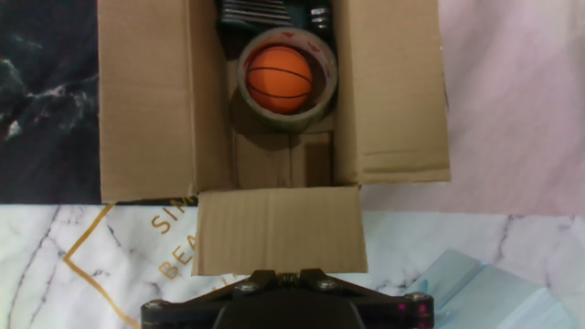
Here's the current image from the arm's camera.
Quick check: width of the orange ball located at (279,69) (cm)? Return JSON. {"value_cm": 5.8}
